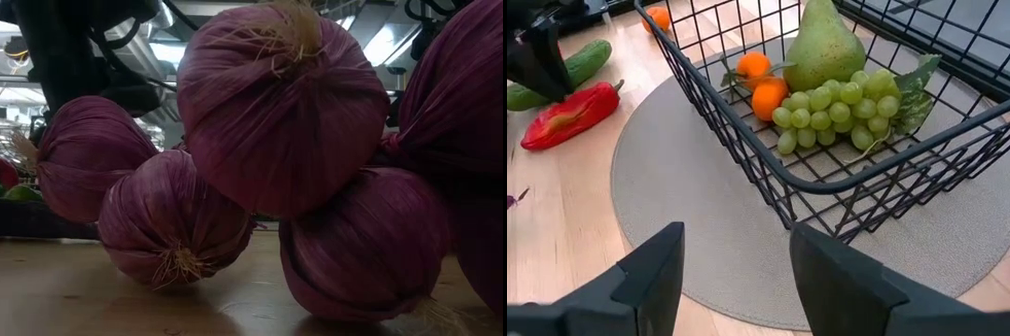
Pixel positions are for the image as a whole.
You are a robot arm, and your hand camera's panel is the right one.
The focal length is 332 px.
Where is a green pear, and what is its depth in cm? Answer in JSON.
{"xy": [829, 41], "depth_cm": 27.9}
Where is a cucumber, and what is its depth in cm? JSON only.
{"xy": [587, 63], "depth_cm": 43.8}
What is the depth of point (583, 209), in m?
0.305
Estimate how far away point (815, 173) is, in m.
0.284
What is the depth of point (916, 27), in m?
0.375
